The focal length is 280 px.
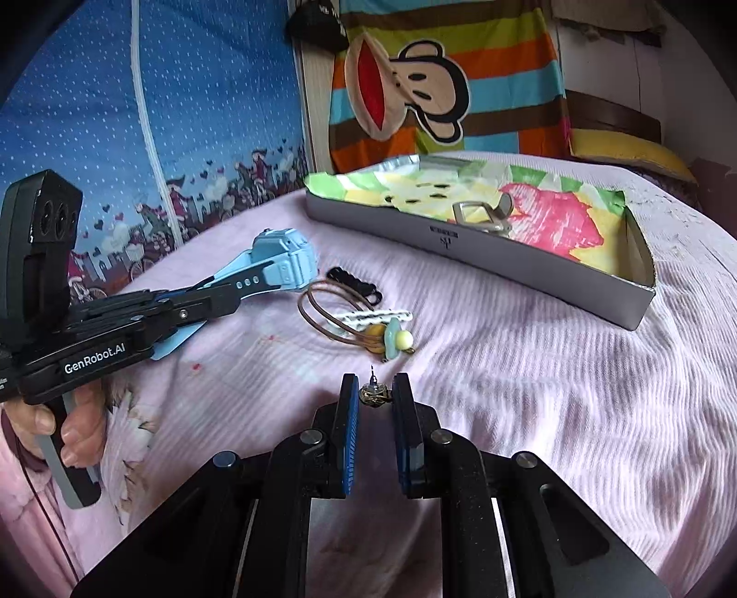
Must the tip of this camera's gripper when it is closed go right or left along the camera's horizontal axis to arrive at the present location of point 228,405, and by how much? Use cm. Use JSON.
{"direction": "left", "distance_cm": 6.7}

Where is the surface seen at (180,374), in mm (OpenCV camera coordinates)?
(-109, 37, 133)

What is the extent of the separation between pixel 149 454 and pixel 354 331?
0.138 m

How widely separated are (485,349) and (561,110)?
1440 mm

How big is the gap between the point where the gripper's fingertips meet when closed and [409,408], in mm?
42

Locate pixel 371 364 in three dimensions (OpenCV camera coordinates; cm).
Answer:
(0.1, 3.0, 15.4)

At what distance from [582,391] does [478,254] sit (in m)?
0.120

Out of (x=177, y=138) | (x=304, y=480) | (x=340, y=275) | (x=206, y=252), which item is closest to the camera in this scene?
(x=304, y=480)

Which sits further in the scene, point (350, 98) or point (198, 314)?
point (350, 98)

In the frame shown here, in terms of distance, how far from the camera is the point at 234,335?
0.160m

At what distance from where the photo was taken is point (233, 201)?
33.51 inches

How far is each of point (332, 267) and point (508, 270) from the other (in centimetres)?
13.8

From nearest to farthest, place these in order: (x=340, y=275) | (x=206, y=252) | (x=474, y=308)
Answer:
(x=474, y=308)
(x=340, y=275)
(x=206, y=252)

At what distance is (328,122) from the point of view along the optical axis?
1248mm

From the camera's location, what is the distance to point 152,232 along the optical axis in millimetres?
616

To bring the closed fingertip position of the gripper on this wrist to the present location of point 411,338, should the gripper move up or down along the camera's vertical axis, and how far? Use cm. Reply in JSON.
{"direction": "up", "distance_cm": 2.0}

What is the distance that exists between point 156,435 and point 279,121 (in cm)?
120.0

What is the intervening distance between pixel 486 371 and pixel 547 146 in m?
1.398

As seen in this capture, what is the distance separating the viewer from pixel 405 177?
40.4 centimetres

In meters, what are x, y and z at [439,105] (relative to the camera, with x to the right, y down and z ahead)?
(0.358, -1.069, 1.159)

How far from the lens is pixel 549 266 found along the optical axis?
157mm

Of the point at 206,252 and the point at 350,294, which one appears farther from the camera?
the point at 206,252

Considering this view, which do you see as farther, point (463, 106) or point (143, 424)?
point (463, 106)

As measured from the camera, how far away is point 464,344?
0.162 metres

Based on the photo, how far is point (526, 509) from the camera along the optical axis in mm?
48

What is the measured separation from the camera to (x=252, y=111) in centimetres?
79.3

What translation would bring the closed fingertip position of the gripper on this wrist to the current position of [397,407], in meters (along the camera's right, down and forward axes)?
(0.008, -0.003, -0.037)
